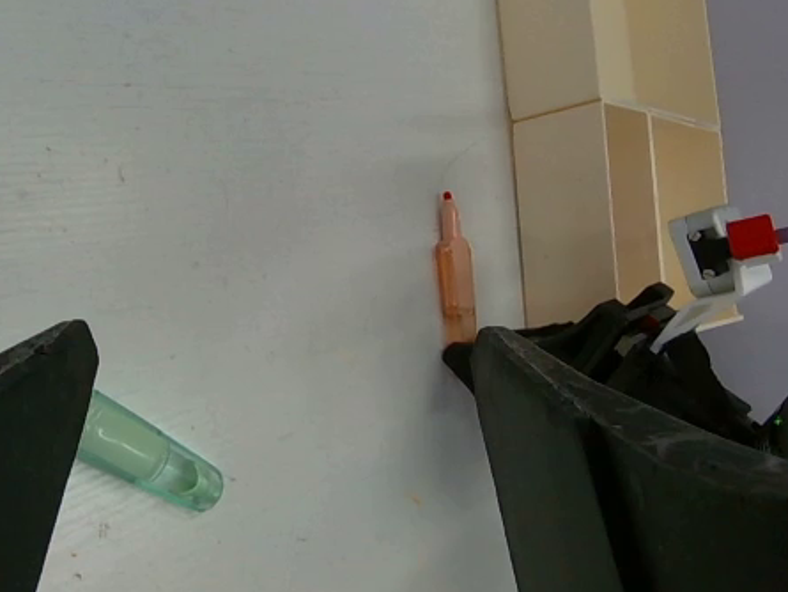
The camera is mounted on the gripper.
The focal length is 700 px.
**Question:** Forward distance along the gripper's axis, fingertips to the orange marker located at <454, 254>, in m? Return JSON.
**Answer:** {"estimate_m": 0.202}

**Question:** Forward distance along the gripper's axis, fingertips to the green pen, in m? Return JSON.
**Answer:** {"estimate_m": 0.040}

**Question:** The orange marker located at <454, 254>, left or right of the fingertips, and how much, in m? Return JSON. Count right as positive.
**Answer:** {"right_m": 0.098}

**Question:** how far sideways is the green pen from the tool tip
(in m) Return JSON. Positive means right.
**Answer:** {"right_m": -0.069}

